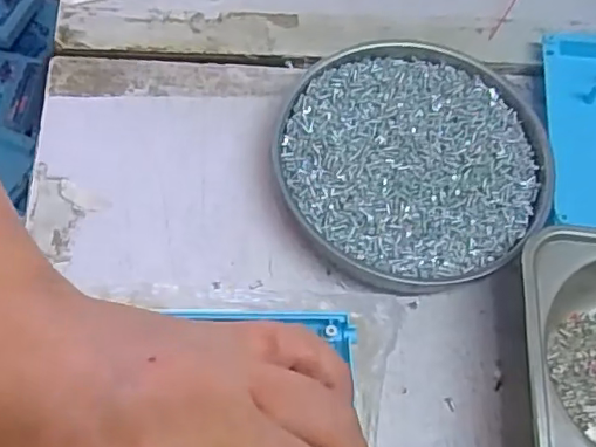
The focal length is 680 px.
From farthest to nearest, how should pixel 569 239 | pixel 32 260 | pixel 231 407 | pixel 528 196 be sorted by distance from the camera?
1. pixel 528 196
2. pixel 569 239
3. pixel 32 260
4. pixel 231 407

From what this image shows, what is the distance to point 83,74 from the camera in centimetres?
36.9

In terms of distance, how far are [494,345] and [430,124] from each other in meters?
0.118

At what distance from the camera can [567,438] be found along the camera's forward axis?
26.8cm

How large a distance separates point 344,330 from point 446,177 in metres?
0.112

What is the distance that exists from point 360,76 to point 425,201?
0.077 metres

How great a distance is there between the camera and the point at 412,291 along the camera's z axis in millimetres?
325

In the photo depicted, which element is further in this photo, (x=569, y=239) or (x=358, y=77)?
(x=358, y=77)

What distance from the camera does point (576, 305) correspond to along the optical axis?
12.82 inches

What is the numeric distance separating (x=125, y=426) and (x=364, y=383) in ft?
0.417

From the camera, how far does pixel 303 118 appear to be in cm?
34.8

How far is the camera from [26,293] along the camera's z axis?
0.204 m

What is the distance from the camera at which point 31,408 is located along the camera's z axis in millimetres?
172

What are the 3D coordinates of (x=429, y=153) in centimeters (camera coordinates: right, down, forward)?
(6.7, -3.5, 34.9)

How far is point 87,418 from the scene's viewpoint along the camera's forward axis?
0.170 metres

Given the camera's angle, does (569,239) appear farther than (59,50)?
No

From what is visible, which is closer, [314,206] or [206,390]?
[206,390]

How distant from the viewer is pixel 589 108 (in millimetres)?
376

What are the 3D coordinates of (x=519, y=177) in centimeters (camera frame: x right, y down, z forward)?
(11.1, -2.3, 34.3)

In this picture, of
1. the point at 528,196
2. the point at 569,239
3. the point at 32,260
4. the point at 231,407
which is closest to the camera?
the point at 231,407

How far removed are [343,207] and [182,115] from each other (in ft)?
0.341

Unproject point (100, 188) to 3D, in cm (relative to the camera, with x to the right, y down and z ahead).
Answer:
(-9.9, -1.7, 33.8)

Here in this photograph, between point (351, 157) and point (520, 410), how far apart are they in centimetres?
14.6
